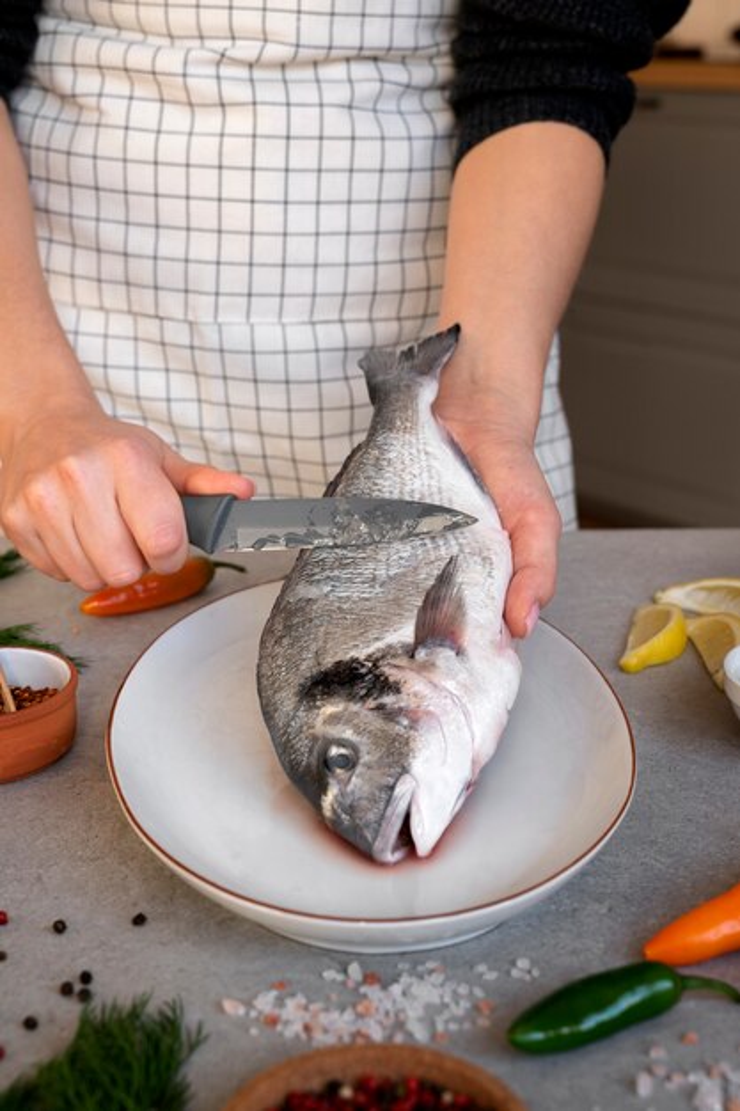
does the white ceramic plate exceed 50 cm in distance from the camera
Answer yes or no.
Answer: Yes.
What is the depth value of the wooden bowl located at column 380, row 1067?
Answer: Approximately 75.2 cm.
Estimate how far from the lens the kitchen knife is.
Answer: Approximately 95.3 cm.
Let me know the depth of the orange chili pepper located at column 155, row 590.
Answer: Approximately 112.0 cm.
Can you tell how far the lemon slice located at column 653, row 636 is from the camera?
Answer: Approximately 107.0 cm.
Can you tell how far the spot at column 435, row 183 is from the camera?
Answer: Approximately 127.7 cm.
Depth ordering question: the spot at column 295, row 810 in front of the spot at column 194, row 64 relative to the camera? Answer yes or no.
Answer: Yes.
